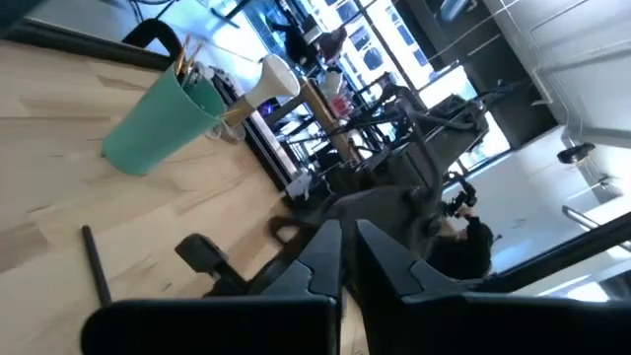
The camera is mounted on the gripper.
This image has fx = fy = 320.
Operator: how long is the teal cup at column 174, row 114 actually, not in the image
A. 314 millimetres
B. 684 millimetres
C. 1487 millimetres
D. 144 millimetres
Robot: D. 144 millimetres
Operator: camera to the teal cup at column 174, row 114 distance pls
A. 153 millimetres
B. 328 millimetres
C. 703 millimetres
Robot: B. 328 millimetres
